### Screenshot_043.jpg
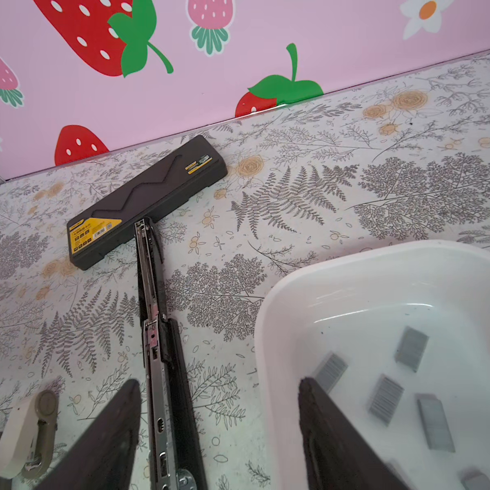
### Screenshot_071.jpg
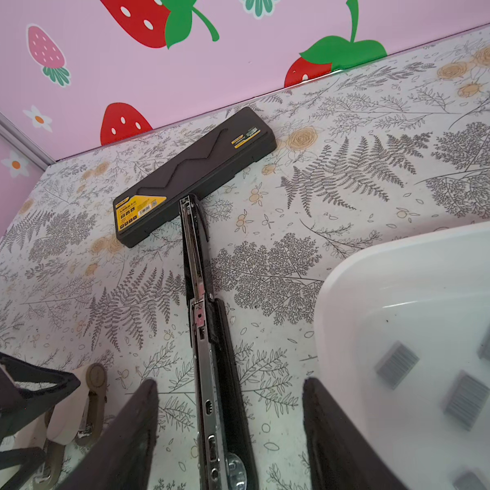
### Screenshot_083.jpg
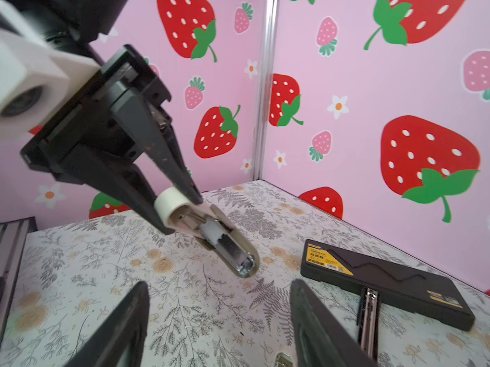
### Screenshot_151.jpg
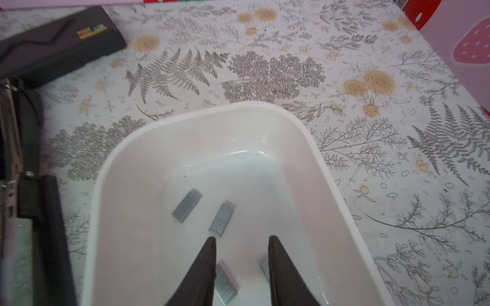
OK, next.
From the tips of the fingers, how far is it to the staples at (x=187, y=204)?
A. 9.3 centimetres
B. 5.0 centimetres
A
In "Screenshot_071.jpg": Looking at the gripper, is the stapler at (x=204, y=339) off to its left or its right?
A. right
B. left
B
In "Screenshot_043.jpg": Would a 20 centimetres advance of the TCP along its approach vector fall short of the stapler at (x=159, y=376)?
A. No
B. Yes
A
